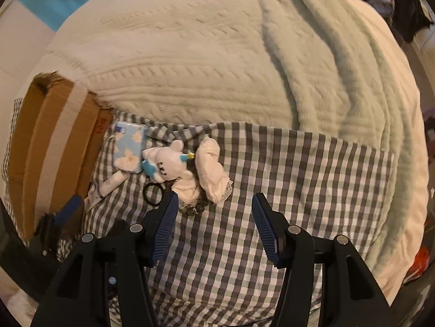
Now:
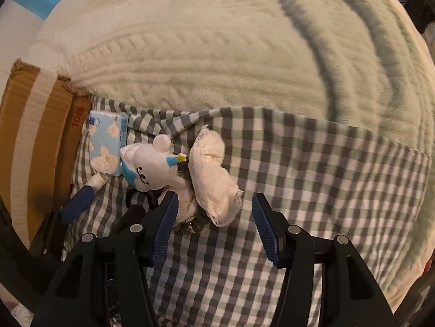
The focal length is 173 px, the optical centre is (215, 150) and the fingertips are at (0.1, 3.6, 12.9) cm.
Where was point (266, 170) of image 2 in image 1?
[249, 166]
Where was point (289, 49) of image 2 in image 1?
[264, 80]
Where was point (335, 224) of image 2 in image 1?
[305, 207]
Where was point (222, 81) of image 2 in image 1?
[217, 105]
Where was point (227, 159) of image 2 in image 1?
[222, 159]
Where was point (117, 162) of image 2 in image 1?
[138, 161]
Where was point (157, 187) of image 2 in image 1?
[171, 177]
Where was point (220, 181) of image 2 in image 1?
[216, 170]
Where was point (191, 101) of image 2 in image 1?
[196, 118]
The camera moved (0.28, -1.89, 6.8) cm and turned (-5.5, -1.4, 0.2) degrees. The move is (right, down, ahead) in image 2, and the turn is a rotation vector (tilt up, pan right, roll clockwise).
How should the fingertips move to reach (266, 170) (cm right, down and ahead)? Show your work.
Match in image 1: (249, 166)
Lens distortion: small
With the camera's turn undone = (249, 166) rotated by (5.5, 1.4, -0.2) degrees = (253, 149)
Parallax in y = 149 - 170 = -21 px
Pixels from centre = 149 - 150 = -1 px
Depth = (focal length × move down - pixels from centre × move ahead) / parallax = (173 × (-1.89) - (-1) × 6.8) / (-21) = (-326.97 - (-6.8)) / (-21) = -320.17 / (-21) = 15.2 cm
Right of the camera = (x - centre x) × depth / focal length = (266 - 215) × 15.2 / 173 = 4.5 cm
Down from the camera = (y - centre y) × depth / focal length = (170 - 150) × 15.2 / 173 = 1.8 cm
From the fingertips = (right, down, depth) - fingertips = (4.5, 1.8, 15.2) - (0.1, 3.6, 12.9) = (4.4, -1.8, 2.3) cm
Between the fingers? no
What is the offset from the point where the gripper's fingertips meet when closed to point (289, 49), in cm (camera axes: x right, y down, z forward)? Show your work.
Match in image 1: (264, 80)
Lens distortion: too large to triangulate
Estimated depth ≈ 12.8 cm
Right of the camera ≈ 6.7 cm
Down from the camera ≈ -9.2 cm
From the fingertips = (right, down, depth) - fingertips = (6.7, -9.2, 12.8) - (0.1, 3.6, 12.9) = (6.6, -12.8, -0.1) cm
Between the fingers? no
